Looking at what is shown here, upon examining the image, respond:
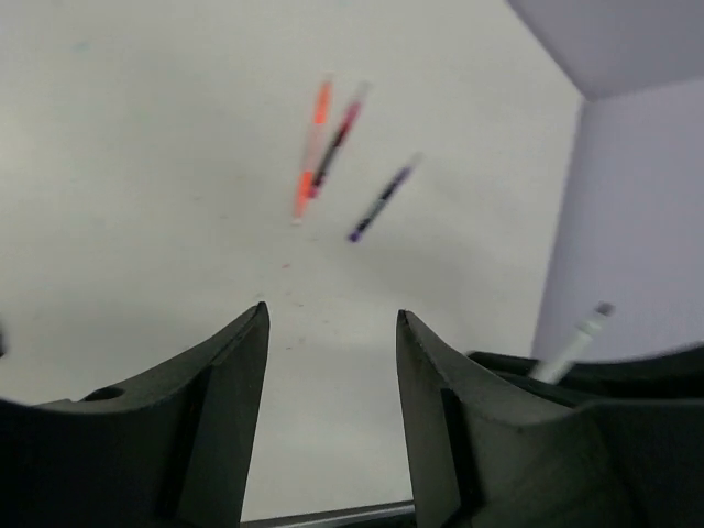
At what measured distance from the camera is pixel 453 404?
73 millimetres

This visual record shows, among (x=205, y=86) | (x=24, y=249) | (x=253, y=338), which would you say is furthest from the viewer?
(x=205, y=86)

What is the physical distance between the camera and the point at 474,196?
1.943ft

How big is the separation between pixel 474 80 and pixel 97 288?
509mm

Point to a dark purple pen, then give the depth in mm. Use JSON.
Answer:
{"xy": [381, 199], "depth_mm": 485}

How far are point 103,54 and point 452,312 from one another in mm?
474

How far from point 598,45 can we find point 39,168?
0.740m

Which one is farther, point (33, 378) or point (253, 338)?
point (33, 378)

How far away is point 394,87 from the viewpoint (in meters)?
0.484

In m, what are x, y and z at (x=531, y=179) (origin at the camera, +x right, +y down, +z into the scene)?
(0.288, -0.138, 0.680)

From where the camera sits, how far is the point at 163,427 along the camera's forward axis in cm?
6.7

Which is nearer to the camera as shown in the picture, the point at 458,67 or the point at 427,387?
the point at 427,387

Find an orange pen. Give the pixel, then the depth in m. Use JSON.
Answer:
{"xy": [311, 149], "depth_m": 0.424}

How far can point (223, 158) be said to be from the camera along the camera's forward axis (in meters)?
0.370

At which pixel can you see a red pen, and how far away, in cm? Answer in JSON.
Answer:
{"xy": [337, 141], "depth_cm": 43.9}

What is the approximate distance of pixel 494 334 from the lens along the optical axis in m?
0.654

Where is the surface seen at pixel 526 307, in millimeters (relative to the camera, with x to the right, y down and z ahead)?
(289, 67, 704)

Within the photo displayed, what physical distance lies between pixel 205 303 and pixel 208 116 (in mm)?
158

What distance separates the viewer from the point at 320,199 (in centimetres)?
43.6

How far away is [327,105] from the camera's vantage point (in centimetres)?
43.0
